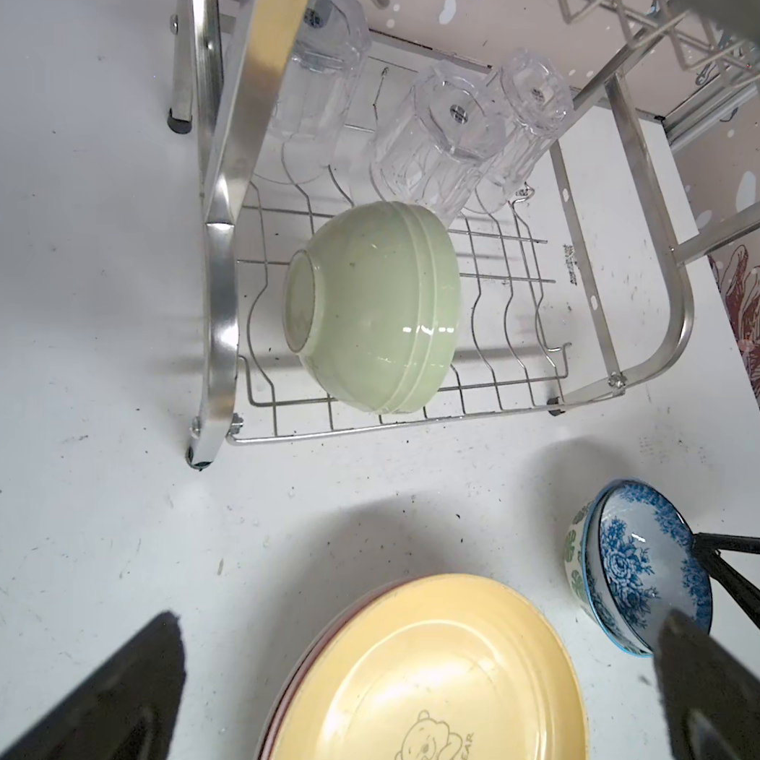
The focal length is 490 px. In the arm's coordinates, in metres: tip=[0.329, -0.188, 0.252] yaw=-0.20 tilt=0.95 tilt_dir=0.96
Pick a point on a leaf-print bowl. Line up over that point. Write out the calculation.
Leaf-print bowl: pixel (578, 555)
Going straight down, the gripper lands at: (214, 587)
Offset right in the image ≈ 0.251 m
Offset up in the image ≈ 0.014 m
Image right, in the arm's axes = (cos(yaw), sin(yaw)) = (cos(-0.20), sin(-0.20)) = (0.980, -0.199)
Image up, in the arm's axes = (-sin(yaw), cos(yaw)) = (0.199, 0.980)
Move = offset right * image right + offset up * image up = 0.251 * (0.980, -0.199) + 0.014 * (0.199, 0.980) = (0.249, -0.036) m
Goal = tip + move = (0.329, -0.188) + (0.249, -0.036) = (0.578, -0.224) m
Distance to move = sqrt(0.249^2 + (-0.036)^2) = 0.252 m
Lined up to begin with (within 0.02 m)? 0.252 >= 0.02, so no
